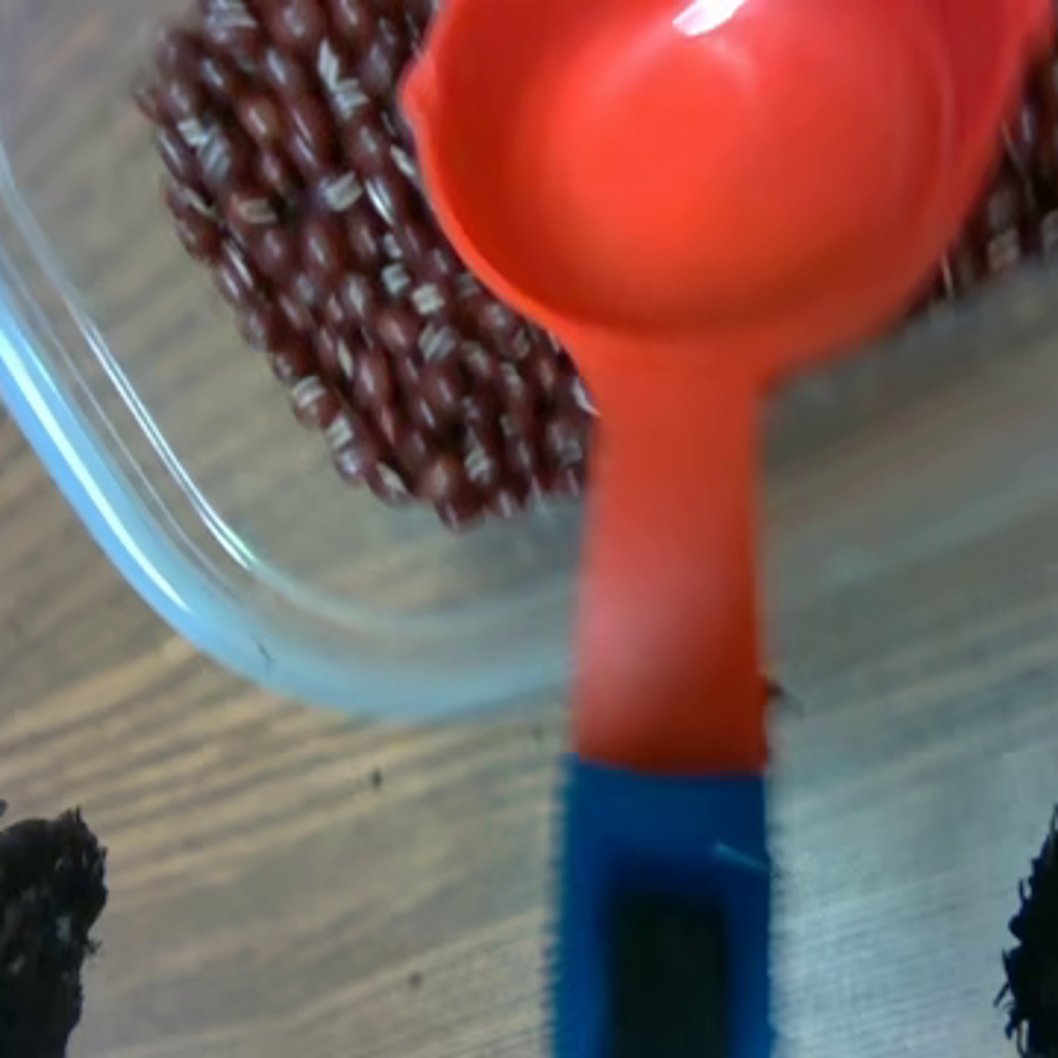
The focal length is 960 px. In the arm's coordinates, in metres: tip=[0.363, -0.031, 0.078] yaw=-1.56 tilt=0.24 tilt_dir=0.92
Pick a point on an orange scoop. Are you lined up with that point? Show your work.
Orange scoop: at (706, 163)
Spot straight below the gripper: (569, 874)
Error right in the picture ~ 0.007 m
Error up in the picture ~ 0.071 m
Picture right, in the arm's axes = (cos(yaw), sin(yaw)) = (cos(-1.56), sin(-1.56)) = (0.011, -1.000)
Picture up, in the arm's axes = (-sin(yaw), cos(yaw)) = (1.000, 0.011)
Move = error right * picture right + error up * picture up = 0.007 * (0.011, -1.000) + 0.071 * (1.000, 0.011) = (0.071, -0.006) m
Goal = tip + move = (0.363, -0.031) + (0.071, -0.006) = (0.434, -0.037) m
Length of the move = sqrt(0.071**2 + (-0.006)**2) = 0.071 m
Lined up (within 0.02 m)? 0.071 >= 0.02, so no
